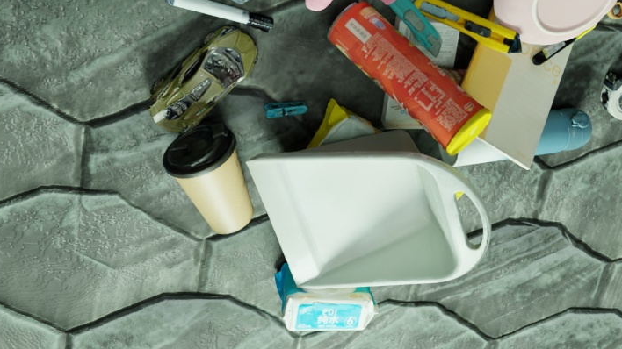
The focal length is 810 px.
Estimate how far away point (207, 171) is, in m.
0.982
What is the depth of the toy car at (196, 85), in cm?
99.4
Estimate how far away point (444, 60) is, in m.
1.063
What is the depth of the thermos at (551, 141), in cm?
112.3
